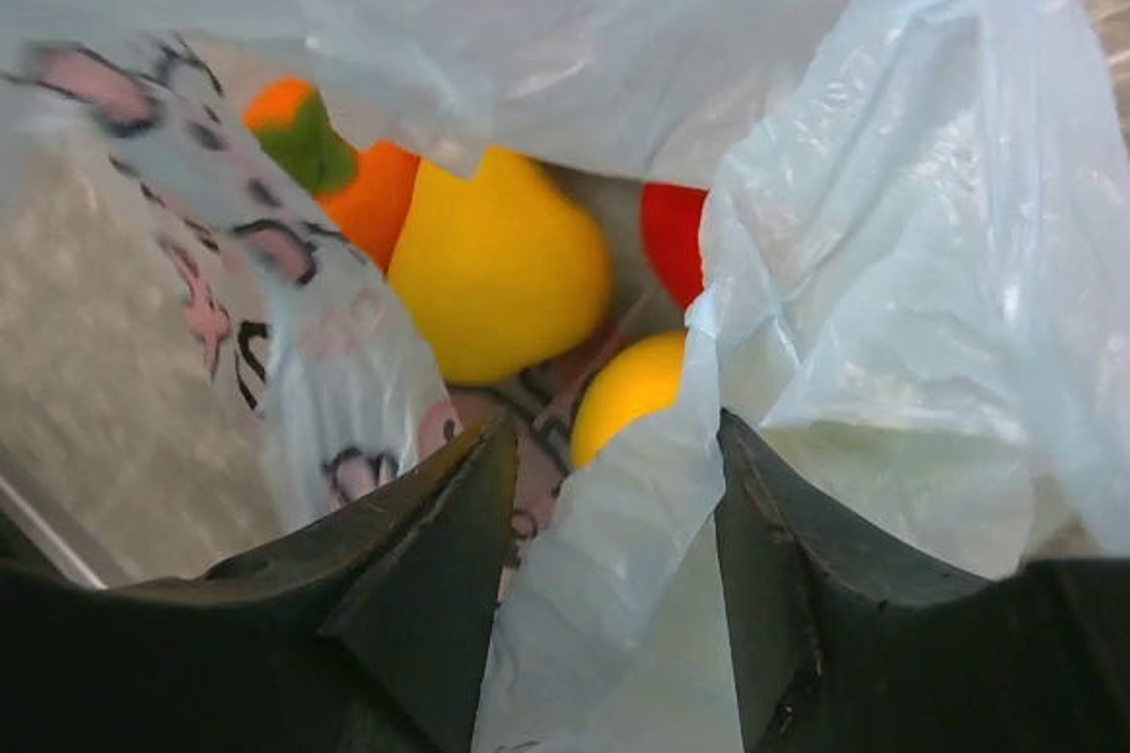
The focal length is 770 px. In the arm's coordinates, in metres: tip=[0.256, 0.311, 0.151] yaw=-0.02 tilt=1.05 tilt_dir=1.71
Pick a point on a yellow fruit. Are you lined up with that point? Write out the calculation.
Yellow fruit: pixel (636, 384)
Spot straight below the gripper: (610, 432)
Offset right in the image ~ -0.012 m (measured parallel to the ground, though from here the point appears right of the landing spot)
Offset up in the image ~ 0.016 m
Image right, in the arm's axes = (cos(yaw), sin(yaw)) = (cos(-0.02), sin(-0.02)) = (1.000, -0.020)
Image up, in the arm's axes = (-sin(yaw), cos(yaw)) = (0.020, 1.000)
Move = offset right * image right + offset up * image up = -0.012 * (1.000, -0.020) + 0.016 * (0.020, 1.000) = (-0.012, 0.016) m
Target = tip + move = (0.256, 0.311) + (-0.012, 0.016) = (0.244, 0.327) m
Distance to move = sqrt((-0.012)**2 + 0.016**2) = 0.02000 m
Lined up (within 0.02 m)? 0.02000 >= 0.02, so no
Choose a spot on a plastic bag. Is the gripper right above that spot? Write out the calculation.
Plastic bag: pixel (862, 53)
Spot straight below the gripper: (610, 432)
Offset right in the image ~ 0.052 m
Offset up in the image ~ 0.101 m
Image right, in the arm's axes = (cos(yaw), sin(yaw)) = (cos(-0.02), sin(-0.02)) = (1.000, -0.020)
Image up, in the arm's axes = (-sin(yaw), cos(yaw)) = (0.020, 1.000)
Move = offset right * image right + offset up * image up = 0.052 * (1.000, -0.020) + 0.101 * (0.020, 1.000) = (0.054, 0.100) m
Target = tip + move = (0.256, 0.311) + (0.054, 0.100) = (0.310, 0.411) m
Distance to move = sqrt(0.054**2 + 0.100**2) = 0.114 m
Lined up (within 0.02 m)? 0.114 >= 0.02, so no
